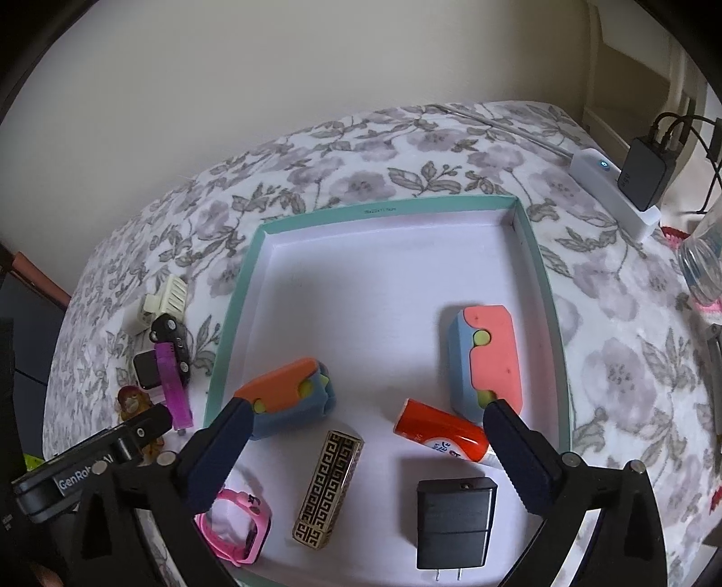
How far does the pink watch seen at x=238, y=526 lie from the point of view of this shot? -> 151 millimeters
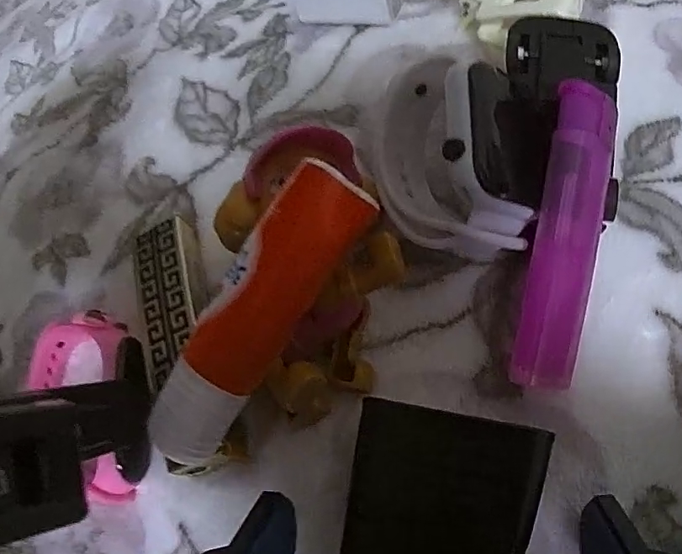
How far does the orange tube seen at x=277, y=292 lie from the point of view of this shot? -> 107 millimeters
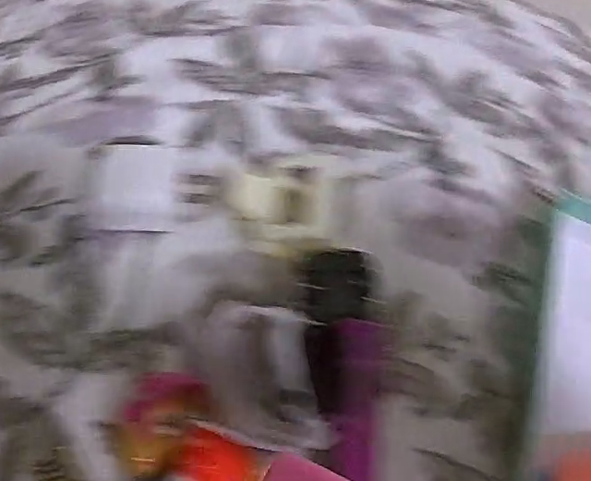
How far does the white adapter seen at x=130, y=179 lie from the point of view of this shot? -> 264 millimeters
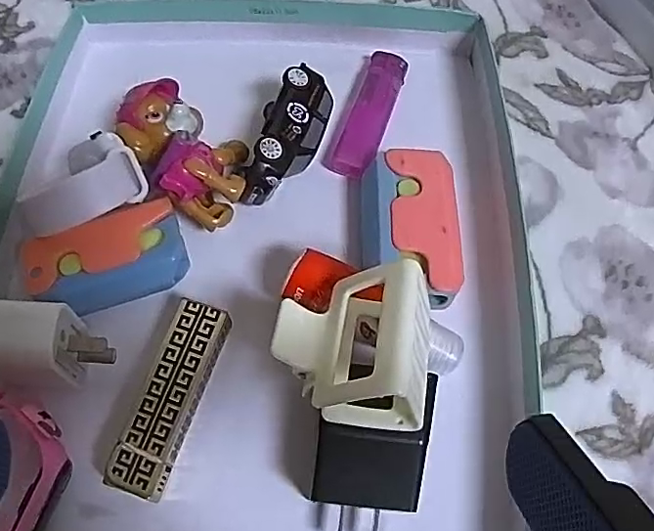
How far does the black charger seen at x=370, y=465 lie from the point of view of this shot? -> 196 millimeters
